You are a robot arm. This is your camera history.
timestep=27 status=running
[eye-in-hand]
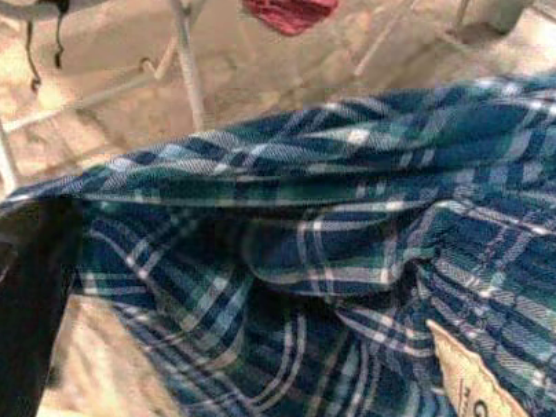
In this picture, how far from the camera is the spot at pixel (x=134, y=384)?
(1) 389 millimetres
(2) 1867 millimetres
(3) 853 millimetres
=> 3
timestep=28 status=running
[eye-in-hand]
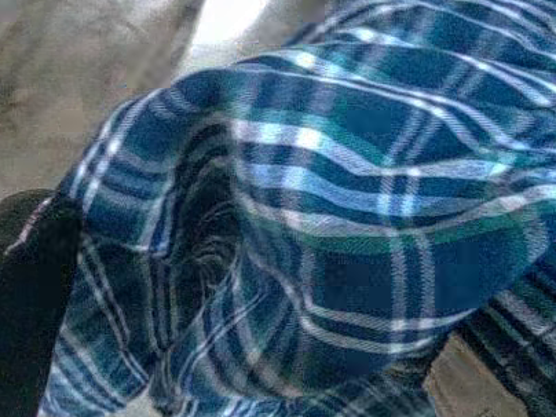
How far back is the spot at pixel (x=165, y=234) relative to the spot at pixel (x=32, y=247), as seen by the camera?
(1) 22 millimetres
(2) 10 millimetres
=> 1
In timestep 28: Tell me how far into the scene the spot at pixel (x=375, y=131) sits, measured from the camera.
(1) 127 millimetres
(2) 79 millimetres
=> 2
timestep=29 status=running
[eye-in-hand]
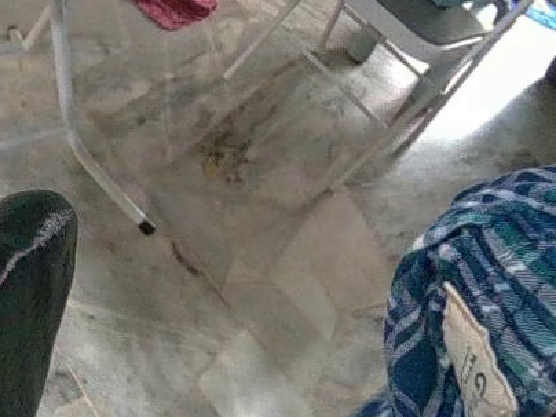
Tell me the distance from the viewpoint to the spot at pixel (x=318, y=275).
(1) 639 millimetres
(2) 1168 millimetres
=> 2
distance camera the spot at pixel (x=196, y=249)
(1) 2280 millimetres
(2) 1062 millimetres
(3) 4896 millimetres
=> 2
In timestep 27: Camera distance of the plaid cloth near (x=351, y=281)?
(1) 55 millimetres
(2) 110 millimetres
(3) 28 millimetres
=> 2
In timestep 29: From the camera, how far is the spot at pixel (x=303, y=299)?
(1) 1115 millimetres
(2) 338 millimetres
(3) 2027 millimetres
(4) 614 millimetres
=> 1
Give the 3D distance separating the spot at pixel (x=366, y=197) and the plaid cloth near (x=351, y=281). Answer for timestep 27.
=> 17 millimetres
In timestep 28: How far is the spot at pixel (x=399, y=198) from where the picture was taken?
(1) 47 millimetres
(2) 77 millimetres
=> 2
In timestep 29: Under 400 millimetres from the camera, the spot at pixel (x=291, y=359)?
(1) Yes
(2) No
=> 2
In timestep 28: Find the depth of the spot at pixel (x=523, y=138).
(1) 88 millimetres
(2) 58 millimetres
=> 1
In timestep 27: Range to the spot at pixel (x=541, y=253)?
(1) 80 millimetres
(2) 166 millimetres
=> 1
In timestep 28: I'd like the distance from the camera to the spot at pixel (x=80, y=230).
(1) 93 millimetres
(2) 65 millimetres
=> 1
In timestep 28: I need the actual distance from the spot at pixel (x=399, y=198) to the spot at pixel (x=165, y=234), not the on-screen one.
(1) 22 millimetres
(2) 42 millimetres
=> 2
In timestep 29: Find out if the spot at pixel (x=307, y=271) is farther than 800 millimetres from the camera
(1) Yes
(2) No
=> 1
